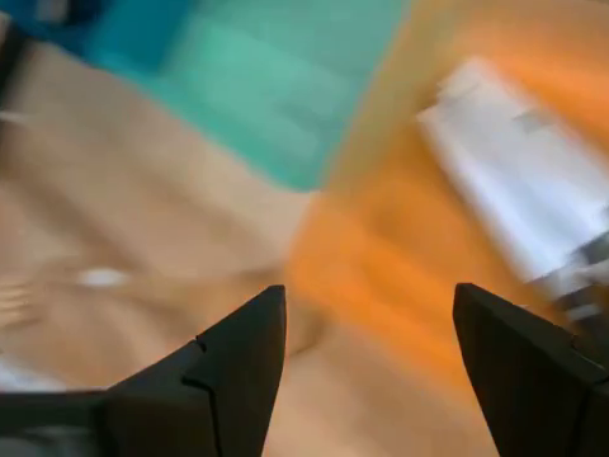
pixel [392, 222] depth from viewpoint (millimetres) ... 270
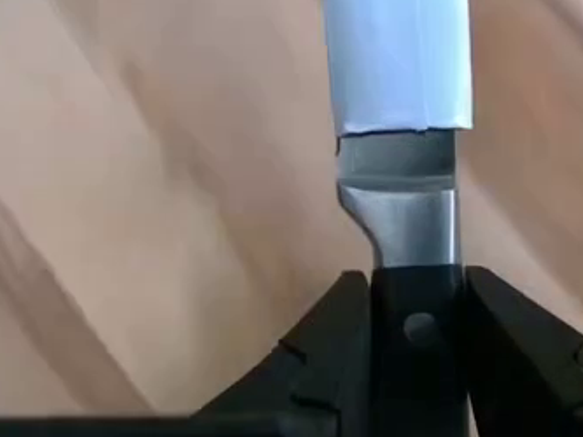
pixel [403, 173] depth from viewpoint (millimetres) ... 86
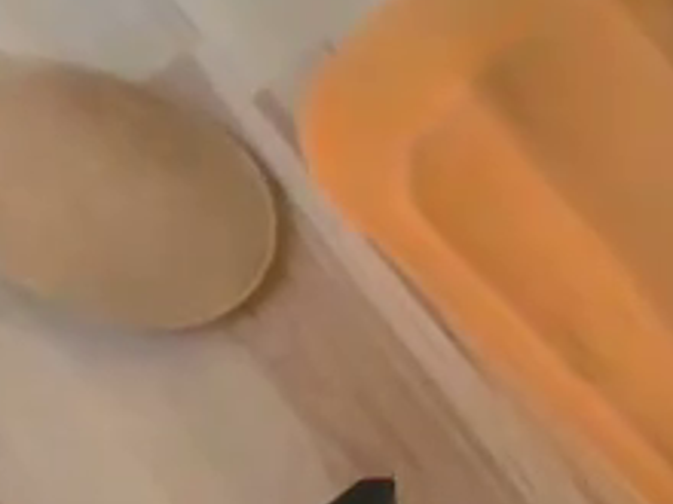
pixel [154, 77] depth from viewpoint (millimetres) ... 280
